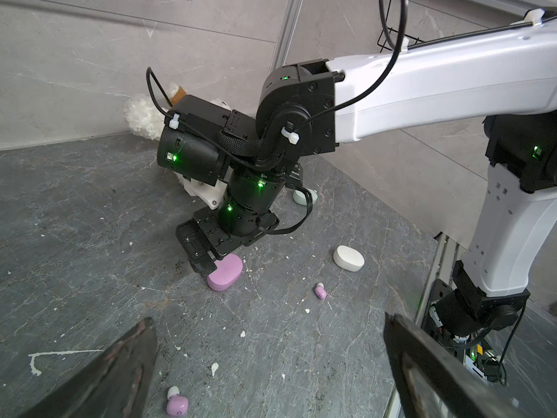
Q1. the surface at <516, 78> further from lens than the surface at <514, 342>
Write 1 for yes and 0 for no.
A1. 0

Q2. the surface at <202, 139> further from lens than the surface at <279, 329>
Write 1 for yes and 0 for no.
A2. 0

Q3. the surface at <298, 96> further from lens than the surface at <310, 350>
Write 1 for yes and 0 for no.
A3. 0

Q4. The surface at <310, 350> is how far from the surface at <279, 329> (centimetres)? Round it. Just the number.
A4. 5

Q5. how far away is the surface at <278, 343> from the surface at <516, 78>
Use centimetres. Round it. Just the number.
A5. 37

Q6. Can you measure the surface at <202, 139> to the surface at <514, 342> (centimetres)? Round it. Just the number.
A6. 69

